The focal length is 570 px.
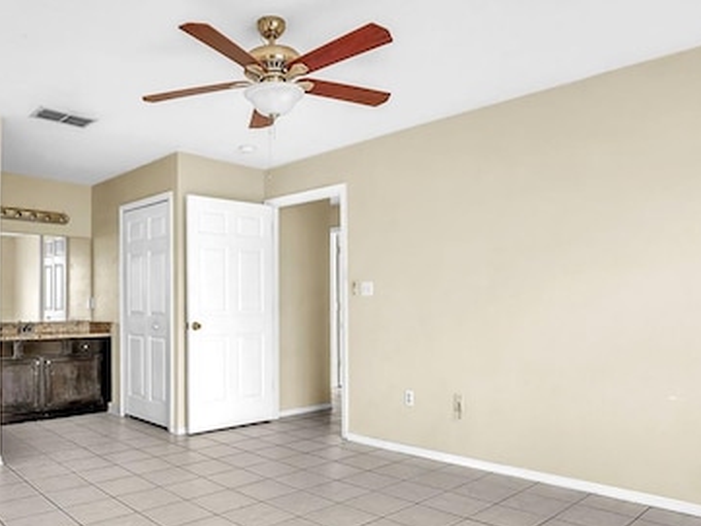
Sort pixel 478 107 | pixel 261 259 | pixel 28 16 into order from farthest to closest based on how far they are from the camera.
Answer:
pixel 261 259, pixel 478 107, pixel 28 16

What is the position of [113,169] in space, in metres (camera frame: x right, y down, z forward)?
(-2.37, -0.93, 5.49)

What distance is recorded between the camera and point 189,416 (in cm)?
477

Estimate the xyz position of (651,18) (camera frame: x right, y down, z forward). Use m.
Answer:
(1.41, -1.15, 3.03)

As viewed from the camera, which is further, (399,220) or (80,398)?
(80,398)

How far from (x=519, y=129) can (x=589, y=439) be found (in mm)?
2013

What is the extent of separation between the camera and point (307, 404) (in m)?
5.90

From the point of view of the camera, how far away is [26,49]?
291cm

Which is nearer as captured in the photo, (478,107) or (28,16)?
(28,16)

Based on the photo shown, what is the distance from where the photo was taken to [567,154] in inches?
149

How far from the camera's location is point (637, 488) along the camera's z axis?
11.1 feet

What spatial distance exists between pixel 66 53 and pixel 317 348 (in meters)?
3.85

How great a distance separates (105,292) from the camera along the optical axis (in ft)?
19.4

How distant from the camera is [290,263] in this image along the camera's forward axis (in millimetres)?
5842

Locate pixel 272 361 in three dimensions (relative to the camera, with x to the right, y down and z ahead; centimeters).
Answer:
(-77, 98, 546)

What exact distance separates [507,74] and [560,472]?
2456mm

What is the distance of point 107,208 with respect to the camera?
5.90 metres

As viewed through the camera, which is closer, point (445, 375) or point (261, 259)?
point (445, 375)

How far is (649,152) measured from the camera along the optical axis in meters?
3.48

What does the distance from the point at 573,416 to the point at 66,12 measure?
357 cm

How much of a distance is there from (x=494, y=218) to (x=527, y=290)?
546 mm

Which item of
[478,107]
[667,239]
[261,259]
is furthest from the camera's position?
[261,259]

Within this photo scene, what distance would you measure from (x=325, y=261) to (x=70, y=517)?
389 centimetres
